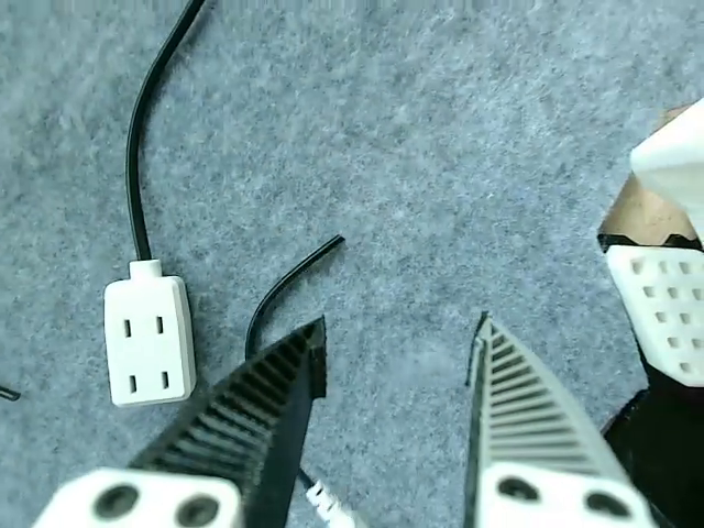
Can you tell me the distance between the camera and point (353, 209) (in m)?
0.204

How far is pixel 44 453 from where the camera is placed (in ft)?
0.726

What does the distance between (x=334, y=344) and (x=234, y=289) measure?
0.048 metres

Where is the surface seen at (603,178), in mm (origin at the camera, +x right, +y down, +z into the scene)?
(99, -34, 196)

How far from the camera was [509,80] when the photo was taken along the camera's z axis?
0.196m

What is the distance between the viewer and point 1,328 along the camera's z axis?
217mm

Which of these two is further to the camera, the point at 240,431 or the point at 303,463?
the point at 303,463

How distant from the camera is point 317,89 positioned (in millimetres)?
200

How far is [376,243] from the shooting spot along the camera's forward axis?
0.205 metres

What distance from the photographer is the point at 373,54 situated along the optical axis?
0.198m

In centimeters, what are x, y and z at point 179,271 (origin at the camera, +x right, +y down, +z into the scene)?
(-7.3, 0.3, 21.1)

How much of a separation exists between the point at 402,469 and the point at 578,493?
0.498 ft

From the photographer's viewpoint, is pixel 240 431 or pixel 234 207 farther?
pixel 234 207

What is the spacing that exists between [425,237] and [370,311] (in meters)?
0.039

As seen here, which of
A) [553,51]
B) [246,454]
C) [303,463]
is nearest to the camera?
[246,454]

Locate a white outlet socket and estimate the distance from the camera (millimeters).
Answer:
(150, 342), 193 millimeters

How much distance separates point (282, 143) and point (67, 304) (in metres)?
0.116

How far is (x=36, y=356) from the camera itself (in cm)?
21.8
